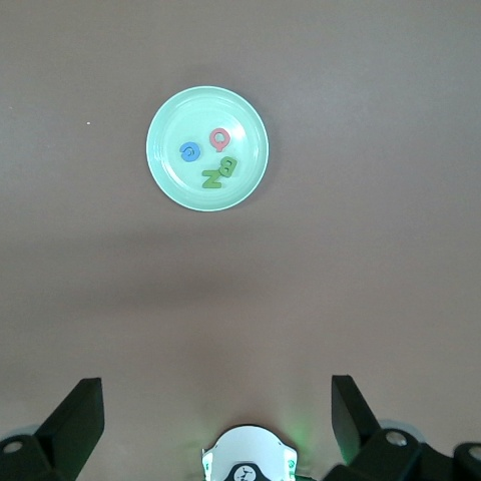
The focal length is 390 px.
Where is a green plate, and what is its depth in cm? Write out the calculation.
Position in the image: (207, 149)
Opposite edges: (145, 148), (269, 148)
Apparent span = 269 − 145 = 124 px
Physical span ≈ 20.1 cm
Depth = focal length × physical span ÷ apparent span = 390 × 20.1 ÷ 124 = 63.2 cm
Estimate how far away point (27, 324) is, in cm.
73.9
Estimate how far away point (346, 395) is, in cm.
12.9
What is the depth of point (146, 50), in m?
0.62
